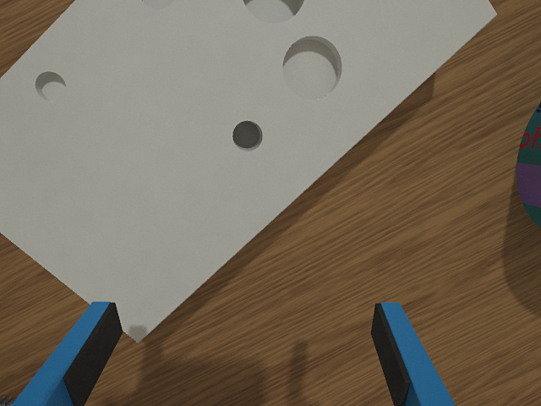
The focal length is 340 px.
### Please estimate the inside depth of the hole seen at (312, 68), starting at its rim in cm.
0.6 cm

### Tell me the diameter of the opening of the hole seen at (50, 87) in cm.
1.1 cm

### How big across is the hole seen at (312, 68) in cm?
2.5 cm

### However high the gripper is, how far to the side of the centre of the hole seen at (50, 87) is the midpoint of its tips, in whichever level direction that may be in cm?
10.2 cm

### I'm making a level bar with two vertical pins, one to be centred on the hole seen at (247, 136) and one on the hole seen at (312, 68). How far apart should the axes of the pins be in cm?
3.8 cm

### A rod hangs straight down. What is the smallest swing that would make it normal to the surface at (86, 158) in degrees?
0 deg

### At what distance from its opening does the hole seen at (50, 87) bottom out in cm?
0.4 cm

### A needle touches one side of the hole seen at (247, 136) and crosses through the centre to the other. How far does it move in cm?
1.3 cm

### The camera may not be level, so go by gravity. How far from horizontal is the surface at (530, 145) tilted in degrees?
89 deg

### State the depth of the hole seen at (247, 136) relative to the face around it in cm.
1.9 cm

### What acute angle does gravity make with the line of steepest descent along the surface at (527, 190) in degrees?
1 deg

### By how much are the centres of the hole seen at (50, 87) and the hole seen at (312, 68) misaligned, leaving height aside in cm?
10.2 cm

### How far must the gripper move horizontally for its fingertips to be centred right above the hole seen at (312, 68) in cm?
8.6 cm

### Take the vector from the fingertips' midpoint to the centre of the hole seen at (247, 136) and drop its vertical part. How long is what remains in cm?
5.4 cm

